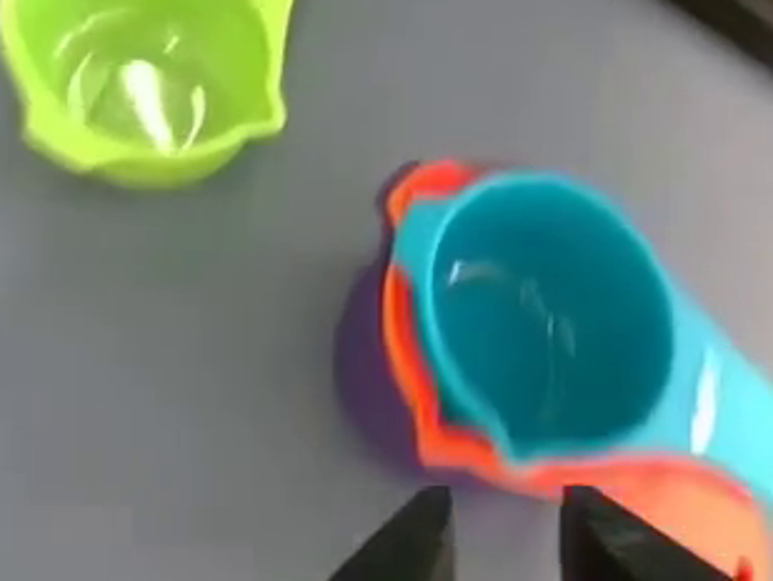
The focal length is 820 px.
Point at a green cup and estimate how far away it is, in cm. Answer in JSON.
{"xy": [138, 23], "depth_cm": 22.0}
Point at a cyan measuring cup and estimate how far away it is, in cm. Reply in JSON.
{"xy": [589, 369], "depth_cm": 22.2}
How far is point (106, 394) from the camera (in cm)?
20.8
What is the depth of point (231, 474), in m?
0.217
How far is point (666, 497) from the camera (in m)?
0.204
